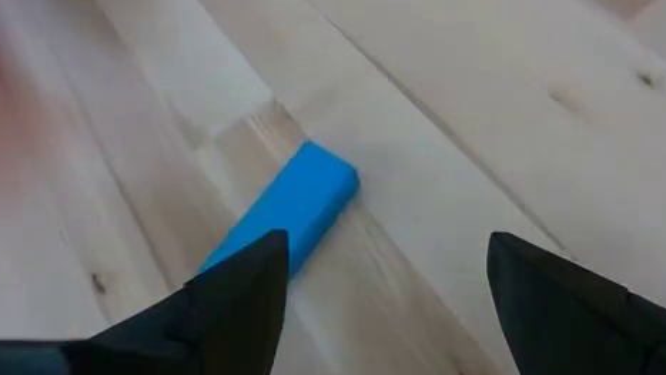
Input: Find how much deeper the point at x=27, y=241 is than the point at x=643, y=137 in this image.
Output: 0.031 meters
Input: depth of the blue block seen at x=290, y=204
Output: 0.168 meters
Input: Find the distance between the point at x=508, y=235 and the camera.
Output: 0.100 meters
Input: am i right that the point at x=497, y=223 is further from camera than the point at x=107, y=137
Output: No
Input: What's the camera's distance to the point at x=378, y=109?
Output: 0.196 meters
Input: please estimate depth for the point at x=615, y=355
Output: 0.062 meters
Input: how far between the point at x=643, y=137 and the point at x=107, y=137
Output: 0.228 meters
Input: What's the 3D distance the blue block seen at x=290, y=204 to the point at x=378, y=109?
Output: 0.060 meters
